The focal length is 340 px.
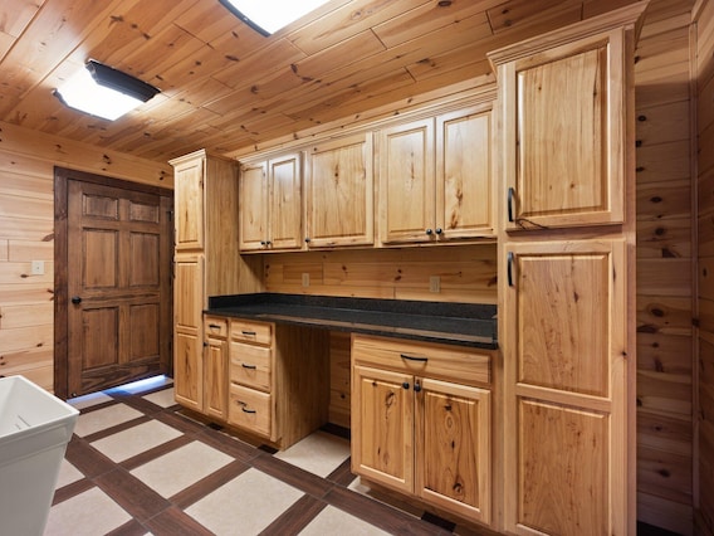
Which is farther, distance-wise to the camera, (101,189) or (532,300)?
(101,189)

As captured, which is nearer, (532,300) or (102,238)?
(532,300)

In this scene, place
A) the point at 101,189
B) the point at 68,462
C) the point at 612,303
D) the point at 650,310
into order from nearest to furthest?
1. the point at 612,303
2. the point at 650,310
3. the point at 68,462
4. the point at 101,189

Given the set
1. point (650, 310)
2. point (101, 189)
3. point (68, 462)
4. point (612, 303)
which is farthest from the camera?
point (101, 189)

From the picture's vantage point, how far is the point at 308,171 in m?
2.49

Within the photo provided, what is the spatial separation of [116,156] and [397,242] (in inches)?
123

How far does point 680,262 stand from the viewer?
5.05ft

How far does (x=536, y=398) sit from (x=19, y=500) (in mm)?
1619

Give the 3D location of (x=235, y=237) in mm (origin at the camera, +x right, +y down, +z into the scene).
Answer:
(-1029, -263, 2891)

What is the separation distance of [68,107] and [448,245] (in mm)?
2887

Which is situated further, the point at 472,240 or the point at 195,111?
the point at 195,111

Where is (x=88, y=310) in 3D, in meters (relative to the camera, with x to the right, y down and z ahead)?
(-2.55, 0.40, 3.25)

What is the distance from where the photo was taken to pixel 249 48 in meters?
1.78

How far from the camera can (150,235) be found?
367 centimetres

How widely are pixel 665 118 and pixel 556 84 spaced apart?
0.66 metres

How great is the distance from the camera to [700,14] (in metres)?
1.46

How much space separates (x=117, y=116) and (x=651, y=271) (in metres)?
3.47

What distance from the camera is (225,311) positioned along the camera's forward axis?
2547 mm

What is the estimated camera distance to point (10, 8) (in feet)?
5.09

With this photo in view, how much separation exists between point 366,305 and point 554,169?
1538 mm

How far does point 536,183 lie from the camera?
1.41 metres

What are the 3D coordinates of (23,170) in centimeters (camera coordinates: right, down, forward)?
(-281, -82, 289)

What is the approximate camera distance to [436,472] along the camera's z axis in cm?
162
